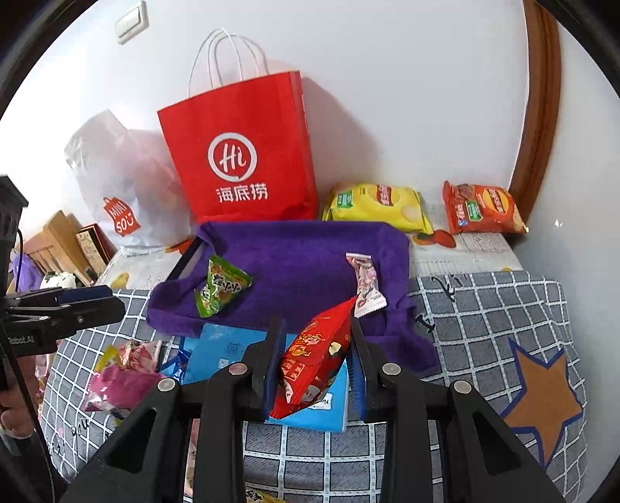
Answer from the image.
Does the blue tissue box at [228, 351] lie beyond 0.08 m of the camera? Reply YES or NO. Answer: YES
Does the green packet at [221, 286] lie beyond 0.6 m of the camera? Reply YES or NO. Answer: NO
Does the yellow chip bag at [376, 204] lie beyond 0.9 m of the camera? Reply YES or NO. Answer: NO
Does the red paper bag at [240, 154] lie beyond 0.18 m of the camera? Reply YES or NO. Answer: YES
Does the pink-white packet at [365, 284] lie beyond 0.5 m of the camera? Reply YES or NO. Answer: NO
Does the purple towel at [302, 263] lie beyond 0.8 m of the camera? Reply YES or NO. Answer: NO
